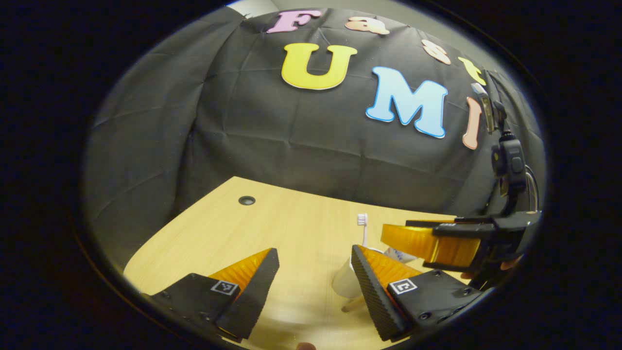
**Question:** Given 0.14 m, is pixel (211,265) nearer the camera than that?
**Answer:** No.

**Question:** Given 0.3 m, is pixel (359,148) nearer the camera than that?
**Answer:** No.

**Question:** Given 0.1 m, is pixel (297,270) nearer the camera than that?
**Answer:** No.

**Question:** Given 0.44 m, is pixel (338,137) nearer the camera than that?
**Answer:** No.

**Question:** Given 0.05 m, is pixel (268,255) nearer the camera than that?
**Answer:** No.

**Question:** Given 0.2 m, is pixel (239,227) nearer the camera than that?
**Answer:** No.

